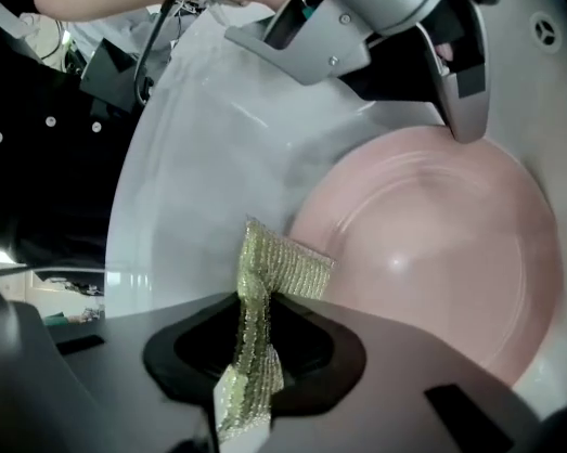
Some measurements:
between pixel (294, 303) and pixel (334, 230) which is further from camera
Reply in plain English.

pixel (334, 230)

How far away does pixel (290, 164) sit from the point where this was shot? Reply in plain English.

Looks like 187 millimeters.

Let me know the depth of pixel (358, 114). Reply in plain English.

The camera is 153 millimeters from pixel (358, 114).

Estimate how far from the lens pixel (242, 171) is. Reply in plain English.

169 millimeters.

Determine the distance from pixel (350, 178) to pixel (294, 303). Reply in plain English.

approx 114 millimeters

